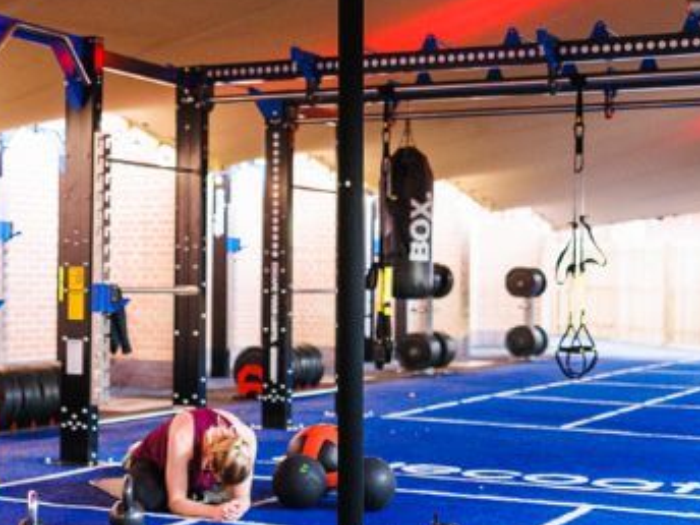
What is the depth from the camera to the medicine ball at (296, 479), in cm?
661.3
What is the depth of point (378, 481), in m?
6.55
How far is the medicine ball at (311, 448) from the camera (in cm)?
690.6
